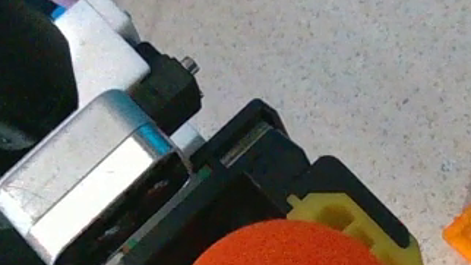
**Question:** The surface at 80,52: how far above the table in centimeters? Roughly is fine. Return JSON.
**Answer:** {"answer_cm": 30}

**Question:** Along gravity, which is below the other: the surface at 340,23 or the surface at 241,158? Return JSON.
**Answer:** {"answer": "surface at 340,23"}

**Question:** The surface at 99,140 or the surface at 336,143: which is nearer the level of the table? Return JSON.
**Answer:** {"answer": "surface at 336,143"}

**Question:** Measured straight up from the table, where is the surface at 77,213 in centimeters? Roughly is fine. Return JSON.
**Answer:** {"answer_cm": 30}

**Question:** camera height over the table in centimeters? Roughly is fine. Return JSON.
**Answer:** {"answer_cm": 39}

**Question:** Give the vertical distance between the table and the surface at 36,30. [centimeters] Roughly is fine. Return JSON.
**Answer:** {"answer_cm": 28}

